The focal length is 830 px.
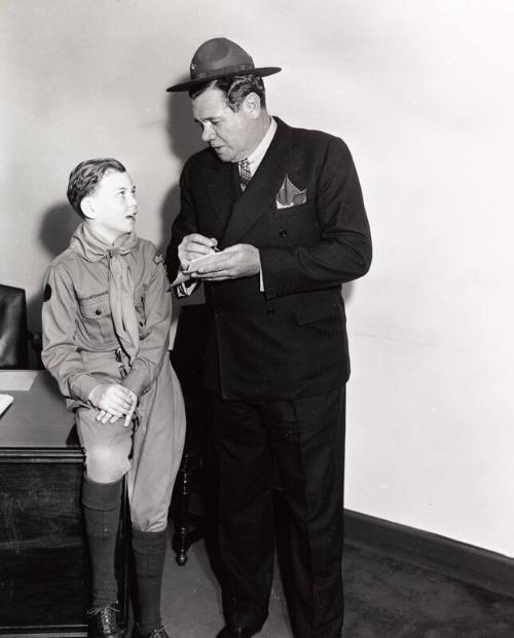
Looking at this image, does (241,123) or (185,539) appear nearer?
(241,123)

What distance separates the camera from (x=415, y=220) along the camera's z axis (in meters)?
3.21

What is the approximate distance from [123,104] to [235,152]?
5.19ft

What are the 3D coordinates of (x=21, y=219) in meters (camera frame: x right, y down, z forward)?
(-1.28, -0.54, 4.50)

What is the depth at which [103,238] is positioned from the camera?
2602 mm

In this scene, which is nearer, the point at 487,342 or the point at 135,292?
the point at 135,292

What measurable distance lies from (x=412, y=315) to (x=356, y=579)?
1.08 m

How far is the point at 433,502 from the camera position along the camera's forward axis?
3.40 metres

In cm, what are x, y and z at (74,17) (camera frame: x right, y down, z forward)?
(-88, -146, 401)

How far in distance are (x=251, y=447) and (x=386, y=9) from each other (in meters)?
1.69

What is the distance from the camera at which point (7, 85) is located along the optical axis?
434 centimetres

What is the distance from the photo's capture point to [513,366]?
3.08 meters

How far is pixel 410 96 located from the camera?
3.11m

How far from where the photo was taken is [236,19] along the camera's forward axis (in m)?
3.45

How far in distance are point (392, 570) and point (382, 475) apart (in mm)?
390

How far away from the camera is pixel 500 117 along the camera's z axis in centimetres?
294

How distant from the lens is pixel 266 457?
280 cm

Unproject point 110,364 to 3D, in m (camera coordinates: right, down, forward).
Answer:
(-0.46, 0.14, 2.62)

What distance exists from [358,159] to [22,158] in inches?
79.3

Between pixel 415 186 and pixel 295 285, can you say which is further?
pixel 415 186

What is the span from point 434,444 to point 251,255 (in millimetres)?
1372
